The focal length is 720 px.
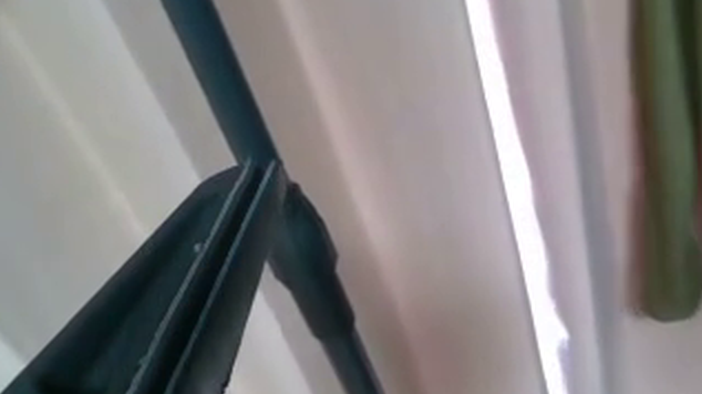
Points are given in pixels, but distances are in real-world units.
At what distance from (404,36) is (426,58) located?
0.067 feet

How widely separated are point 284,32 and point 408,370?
0.376 m

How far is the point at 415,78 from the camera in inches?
19.05

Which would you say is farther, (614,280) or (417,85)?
(614,280)

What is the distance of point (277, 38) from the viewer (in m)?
0.490

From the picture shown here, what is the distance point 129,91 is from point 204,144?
0.185 feet

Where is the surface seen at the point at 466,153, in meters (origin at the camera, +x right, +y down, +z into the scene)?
(0.084, -0.031, 0.516)

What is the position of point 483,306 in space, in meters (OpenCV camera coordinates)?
(0.117, 0.096, 0.625)

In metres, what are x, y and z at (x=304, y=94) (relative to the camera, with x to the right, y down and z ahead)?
(-0.030, -0.071, 0.516)

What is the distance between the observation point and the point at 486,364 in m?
0.684

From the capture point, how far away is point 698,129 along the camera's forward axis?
19.74 inches

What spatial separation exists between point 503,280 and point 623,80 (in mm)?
191

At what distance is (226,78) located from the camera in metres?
0.246

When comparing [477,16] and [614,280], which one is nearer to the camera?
[477,16]

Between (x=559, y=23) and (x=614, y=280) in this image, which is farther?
(x=614, y=280)

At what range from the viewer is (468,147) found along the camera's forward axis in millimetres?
511

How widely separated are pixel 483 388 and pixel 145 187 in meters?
0.389

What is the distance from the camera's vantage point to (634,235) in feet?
2.034

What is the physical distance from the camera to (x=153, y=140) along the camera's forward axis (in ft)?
1.590

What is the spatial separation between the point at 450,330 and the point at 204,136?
300mm

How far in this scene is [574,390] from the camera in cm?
71.3
